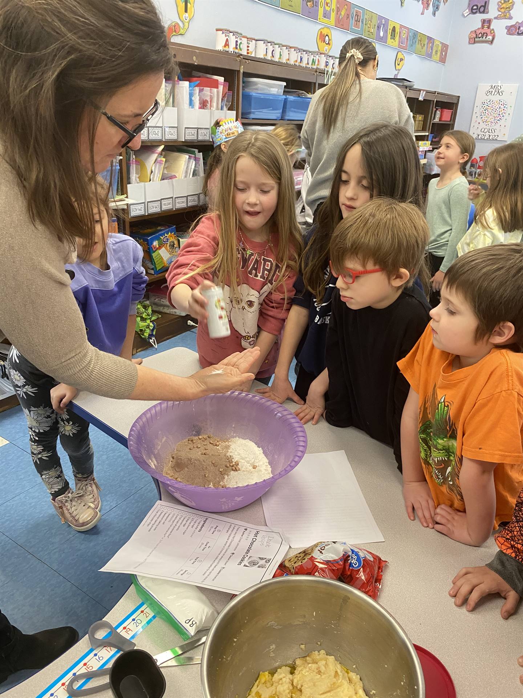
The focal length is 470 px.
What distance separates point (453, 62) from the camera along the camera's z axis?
660cm

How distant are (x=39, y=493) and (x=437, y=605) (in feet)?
6.00

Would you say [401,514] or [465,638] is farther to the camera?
[401,514]

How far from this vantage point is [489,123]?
21.4ft

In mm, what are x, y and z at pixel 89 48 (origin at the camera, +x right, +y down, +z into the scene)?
(-258, -451, 707)

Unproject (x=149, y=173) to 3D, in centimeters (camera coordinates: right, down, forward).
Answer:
(-73, -114, 307)

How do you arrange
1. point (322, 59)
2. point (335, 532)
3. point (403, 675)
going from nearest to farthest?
point (403, 675) < point (335, 532) < point (322, 59)

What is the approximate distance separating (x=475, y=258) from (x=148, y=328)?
2744 mm

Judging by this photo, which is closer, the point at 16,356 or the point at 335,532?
the point at 335,532

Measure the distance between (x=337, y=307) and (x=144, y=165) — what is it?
7.38ft

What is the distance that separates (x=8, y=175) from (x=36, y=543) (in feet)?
5.27

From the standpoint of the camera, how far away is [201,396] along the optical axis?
1064mm

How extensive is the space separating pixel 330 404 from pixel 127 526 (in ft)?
3.78

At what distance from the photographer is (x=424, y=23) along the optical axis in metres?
5.91

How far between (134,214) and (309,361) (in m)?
1.98

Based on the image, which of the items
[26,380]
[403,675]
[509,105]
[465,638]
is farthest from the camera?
[509,105]

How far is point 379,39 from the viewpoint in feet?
17.4

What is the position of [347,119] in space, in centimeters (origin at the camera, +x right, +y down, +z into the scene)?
(40, -107, 219)

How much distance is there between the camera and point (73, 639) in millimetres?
1405

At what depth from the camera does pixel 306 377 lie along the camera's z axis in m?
1.61

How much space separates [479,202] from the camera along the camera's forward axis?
10.2 feet

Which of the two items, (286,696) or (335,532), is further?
(335,532)

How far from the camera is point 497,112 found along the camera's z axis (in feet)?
21.0
